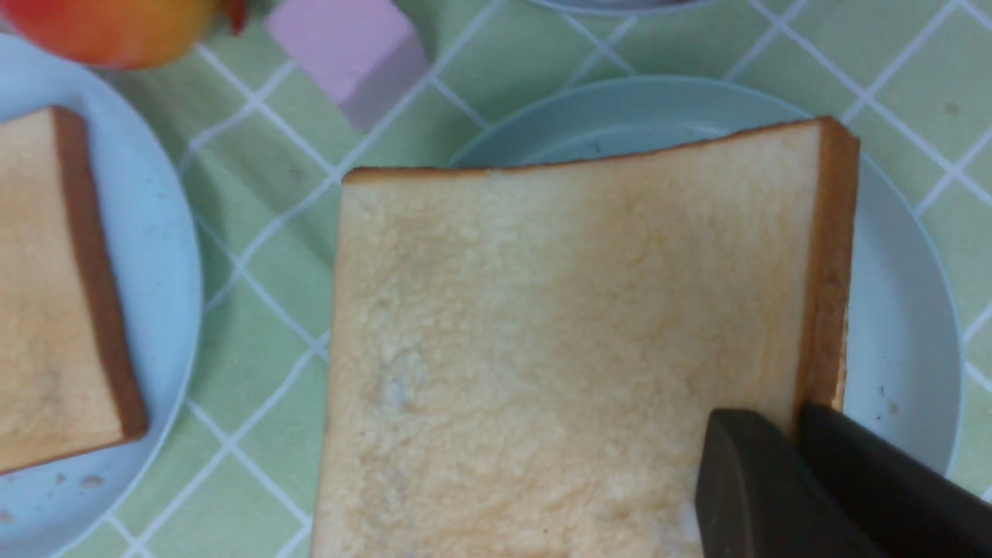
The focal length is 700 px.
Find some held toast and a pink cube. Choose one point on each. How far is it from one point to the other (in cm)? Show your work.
Held toast: at (558, 348), depth ≈ 13.5 cm
Pink cube: at (348, 46), depth ≈ 21.7 cm
Difference across the image ≈ 10.4 cm
Depth difference = 21.7 − 13.5 = 8.2 cm
Distance = √(difference across the image² + depth difference²) = √(10.4² + 8.2²) = 13.2 cm
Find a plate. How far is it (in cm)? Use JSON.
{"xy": [891, 310], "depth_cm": 22.9}
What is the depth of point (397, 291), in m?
0.15
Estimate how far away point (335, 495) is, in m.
0.15
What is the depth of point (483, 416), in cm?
13.8
